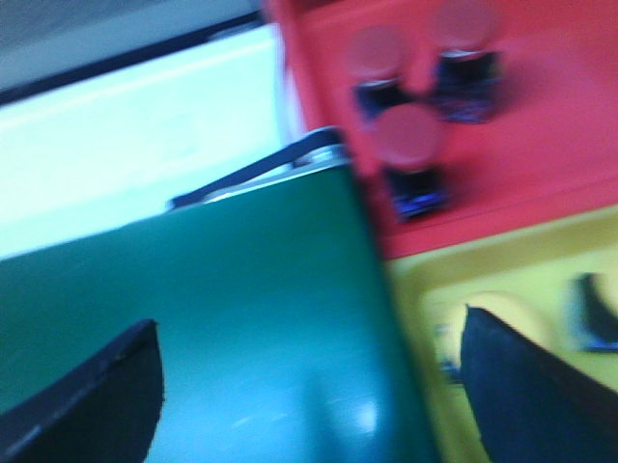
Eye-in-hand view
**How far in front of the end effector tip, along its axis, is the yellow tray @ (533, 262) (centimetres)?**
The yellow tray @ (533, 262) is 14.8 cm ahead.

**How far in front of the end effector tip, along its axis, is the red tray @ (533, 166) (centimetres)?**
The red tray @ (533, 166) is 19.1 cm ahead.

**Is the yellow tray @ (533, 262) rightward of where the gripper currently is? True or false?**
true

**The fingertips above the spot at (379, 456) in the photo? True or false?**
True.

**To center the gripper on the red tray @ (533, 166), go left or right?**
My answer: right.

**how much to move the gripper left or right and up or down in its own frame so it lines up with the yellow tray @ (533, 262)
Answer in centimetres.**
You'd move 12.4 cm right and 4.7 cm down.

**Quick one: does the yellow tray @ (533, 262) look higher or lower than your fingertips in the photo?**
In the photo, the yellow tray @ (533, 262) appears higher than the fingertips.

